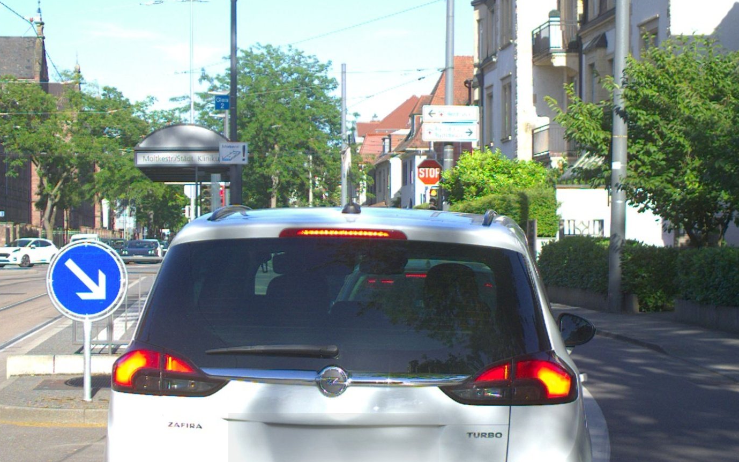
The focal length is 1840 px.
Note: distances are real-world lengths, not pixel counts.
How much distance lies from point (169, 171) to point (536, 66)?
33.5 meters

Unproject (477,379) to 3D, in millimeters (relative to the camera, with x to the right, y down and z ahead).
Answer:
(361, 494, 6166)

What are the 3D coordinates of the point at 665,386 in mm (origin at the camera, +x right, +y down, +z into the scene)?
(3127, 1635, 19507)

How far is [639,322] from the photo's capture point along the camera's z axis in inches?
1225

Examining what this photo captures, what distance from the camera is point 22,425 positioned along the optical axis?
1450cm

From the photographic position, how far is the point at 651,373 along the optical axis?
69.1ft

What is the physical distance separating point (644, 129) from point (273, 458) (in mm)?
29942

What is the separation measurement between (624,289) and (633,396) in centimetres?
1836

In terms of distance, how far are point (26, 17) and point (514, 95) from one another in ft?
128

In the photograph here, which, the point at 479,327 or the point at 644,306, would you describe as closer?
the point at 479,327

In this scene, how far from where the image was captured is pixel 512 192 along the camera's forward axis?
5710 centimetres

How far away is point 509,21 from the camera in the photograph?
7429 centimetres

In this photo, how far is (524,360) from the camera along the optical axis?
20.6ft

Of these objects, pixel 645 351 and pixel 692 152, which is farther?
pixel 692 152

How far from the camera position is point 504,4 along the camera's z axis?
7505 cm

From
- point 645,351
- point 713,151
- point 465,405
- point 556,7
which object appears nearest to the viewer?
point 465,405

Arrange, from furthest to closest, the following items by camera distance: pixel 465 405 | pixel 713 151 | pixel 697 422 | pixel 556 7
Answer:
1. pixel 556 7
2. pixel 713 151
3. pixel 697 422
4. pixel 465 405

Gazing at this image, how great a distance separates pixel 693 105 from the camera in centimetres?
3467

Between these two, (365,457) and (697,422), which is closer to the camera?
(365,457)

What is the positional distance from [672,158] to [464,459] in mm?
29204

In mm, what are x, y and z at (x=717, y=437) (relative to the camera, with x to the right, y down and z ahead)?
(2747, 1624, 14568)

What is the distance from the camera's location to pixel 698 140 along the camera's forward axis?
110ft

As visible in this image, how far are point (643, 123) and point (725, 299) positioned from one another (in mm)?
6996
